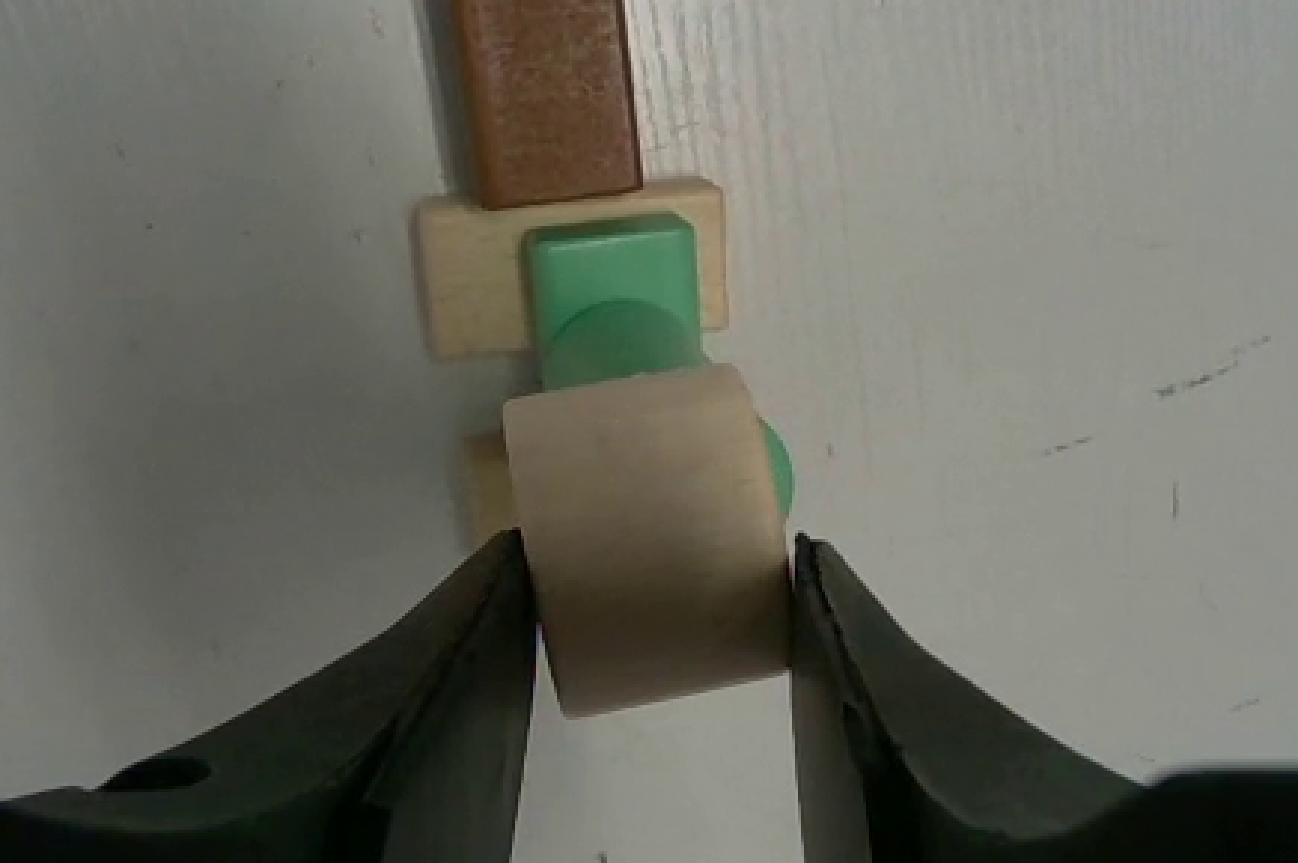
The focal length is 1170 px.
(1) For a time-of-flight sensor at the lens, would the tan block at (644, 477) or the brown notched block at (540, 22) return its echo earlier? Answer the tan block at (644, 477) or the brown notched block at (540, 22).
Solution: the tan block
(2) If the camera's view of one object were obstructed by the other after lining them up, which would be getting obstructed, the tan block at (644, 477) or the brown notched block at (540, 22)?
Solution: the brown notched block
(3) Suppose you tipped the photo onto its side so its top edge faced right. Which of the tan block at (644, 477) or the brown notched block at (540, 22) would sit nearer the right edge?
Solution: the brown notched block
